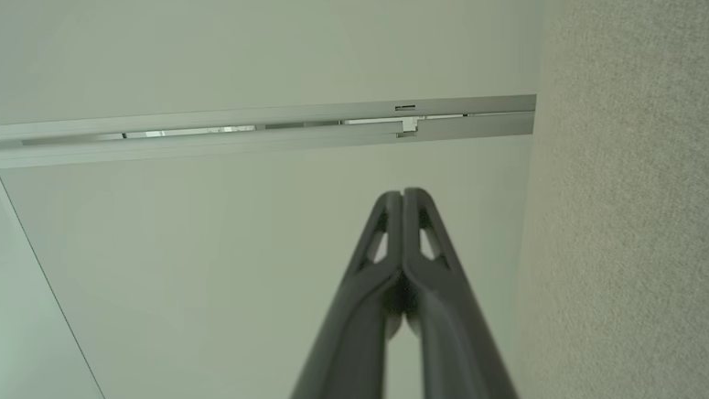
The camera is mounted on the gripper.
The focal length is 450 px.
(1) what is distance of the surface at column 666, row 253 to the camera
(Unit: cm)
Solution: 18.8 cm
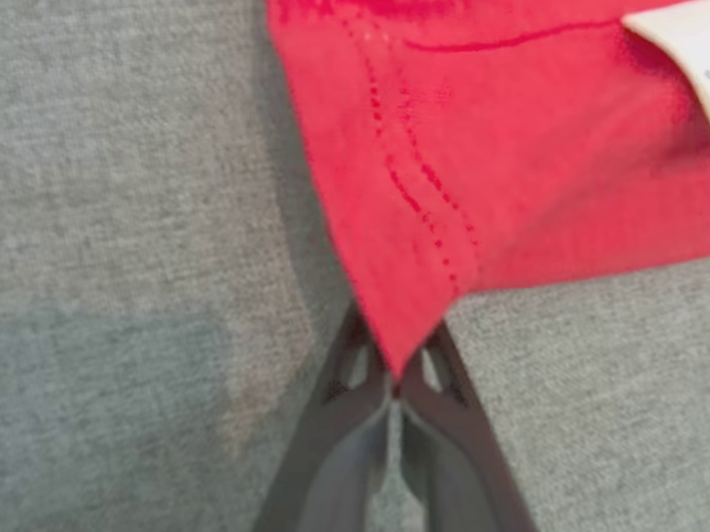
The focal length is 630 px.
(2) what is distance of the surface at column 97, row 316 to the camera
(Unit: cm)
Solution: 9.1 cm
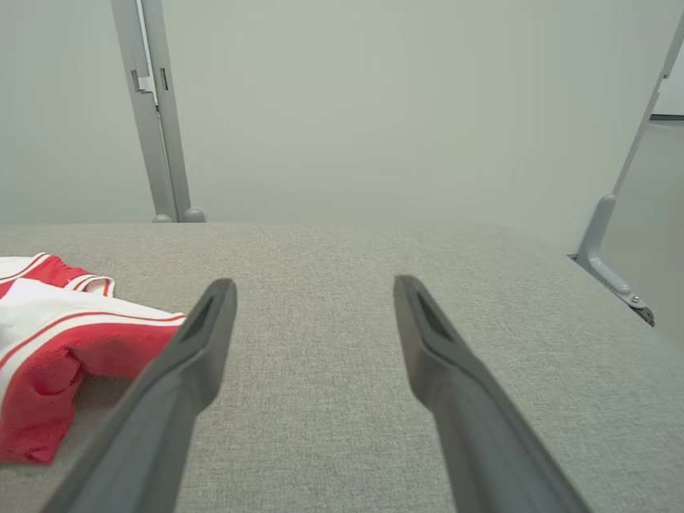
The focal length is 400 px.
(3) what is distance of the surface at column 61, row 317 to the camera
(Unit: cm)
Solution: 19.1 cm
